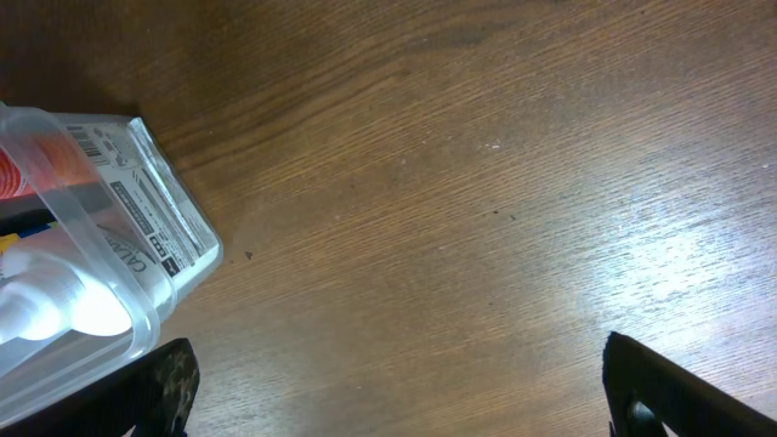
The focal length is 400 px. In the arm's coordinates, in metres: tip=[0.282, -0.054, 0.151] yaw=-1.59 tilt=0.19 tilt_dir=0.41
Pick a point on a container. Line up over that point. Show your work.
Container: pixel (92, 168)
Spot straight below the gripper: (406, 207)
Offset right in the picture ~ -0.150 m
Offset up in the picture ~ 0.031 m
Picture right, in the arm's axes = (cos(yaw), sin(yaw)) = (cos(-1.59), sin(-1.59)) = (-0.019, -1.000)
Picture up, in the arm's axes = (-sin(yaw), cos(yaw)) = (1.000, -0.019)
Move = offset right * picture right + offset up * picture up = -0.150 * (-0.019, -1.000) + 0.031 * (1.000, -0.019) = (0.034, 0.149) m
New position = tip + move = (0.282, -0.054) + (0.034, 0.149) = (0.316, 0.095) m
Length of the move = sqrt(0.034**2 + 0.149**2) = 0.153 m
Lined up before the move (within 0.02 m)? 0.153 >= 0.02, so no
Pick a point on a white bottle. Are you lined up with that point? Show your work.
White bottle: pixel (57, 299)
Spot straight below the gripper: (406, 207)
Offset right in the picture ~ -0.138 m
Offset up in the picture ~ -0.017 m
Picture right, in the arm's axes = (cos(yaw), sin(yaw)) = (cos(-1.59), sin(-1.59)) = (-0.019, -1.000)
Picture up, in the arm's axes = (-sin(yaw), cos(yaw)) = (1.000, -0.019)
Move = offset right * picture right + offset up * picture up = -0.138 * (-0.019, -1.000) + (-0.017) * (1.000, -0.019) = (-0.014, 0.138) m
New position = tip + move = (0.282, -0.054) + (-0.014, 0.138) = (0.268, 0.084) m
Length of the move = sqrt((-0.014)**2 + 0.138**2) = 0.139 m
Lined up (within 0.02 m)? 0.139 >= 0.02, so no
